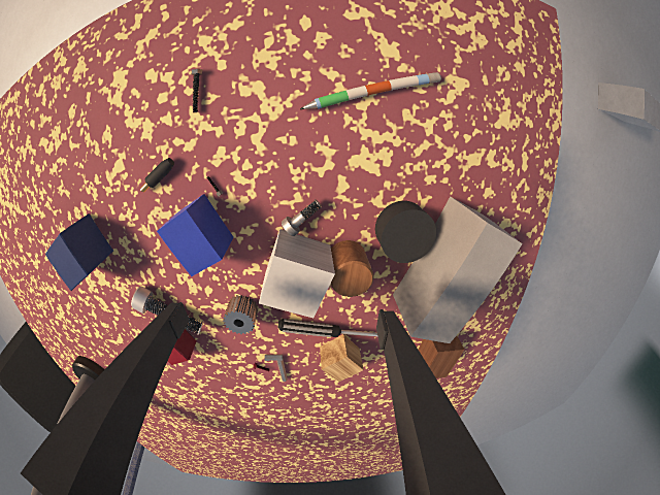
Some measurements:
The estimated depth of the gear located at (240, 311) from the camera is 22.0 centimeters.
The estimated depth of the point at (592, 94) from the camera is 84.2 centimeters.
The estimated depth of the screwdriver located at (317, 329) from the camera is 25.1 centimeters.
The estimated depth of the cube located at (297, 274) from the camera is 18.2 centimeters.
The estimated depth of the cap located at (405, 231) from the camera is 19.7 centimeters.
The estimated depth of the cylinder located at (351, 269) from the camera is 19.2 centimeters.
